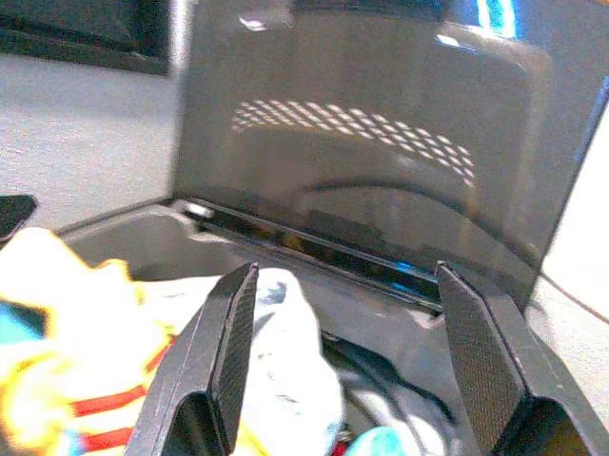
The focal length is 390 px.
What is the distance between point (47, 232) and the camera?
1.118ft

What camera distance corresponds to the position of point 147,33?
55.3 centimetres

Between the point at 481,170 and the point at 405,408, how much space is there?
240 millimetres

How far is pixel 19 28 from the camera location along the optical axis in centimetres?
42.5

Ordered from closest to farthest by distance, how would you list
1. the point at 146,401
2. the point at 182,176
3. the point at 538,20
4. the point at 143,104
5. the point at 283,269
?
the point at 146,401 → the point at 538,20 → the point at 283,269 → the point at 182,176 → the point at 143,104

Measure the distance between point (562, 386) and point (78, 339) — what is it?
27.6 centimetres

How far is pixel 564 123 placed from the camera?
0.314 metres

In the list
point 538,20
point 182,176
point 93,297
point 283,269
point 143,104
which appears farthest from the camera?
point 143,104

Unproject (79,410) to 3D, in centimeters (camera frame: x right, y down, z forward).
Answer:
(-13.6, 11.4, 23.2)

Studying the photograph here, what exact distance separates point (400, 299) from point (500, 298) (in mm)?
288

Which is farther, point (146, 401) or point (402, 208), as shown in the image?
point (402, 208)

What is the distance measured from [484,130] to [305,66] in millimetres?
186

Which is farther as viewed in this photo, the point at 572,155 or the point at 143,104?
the point at 143,104

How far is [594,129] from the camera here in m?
0.307

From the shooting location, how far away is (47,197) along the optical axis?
0.504 metres

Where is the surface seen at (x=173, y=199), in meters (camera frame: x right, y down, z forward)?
(-0.160, -0.029, 0.470)

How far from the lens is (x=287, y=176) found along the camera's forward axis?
1.413 ft

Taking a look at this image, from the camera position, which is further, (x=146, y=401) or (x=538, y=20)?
(x=538, y=20)

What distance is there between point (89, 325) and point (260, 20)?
33.1 centimetres

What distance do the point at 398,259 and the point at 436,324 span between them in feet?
0.252

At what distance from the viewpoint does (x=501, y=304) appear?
0.275ft

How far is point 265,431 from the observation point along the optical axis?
285mm

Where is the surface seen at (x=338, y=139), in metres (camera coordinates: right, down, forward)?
(0.035, -0.087, 0.400)
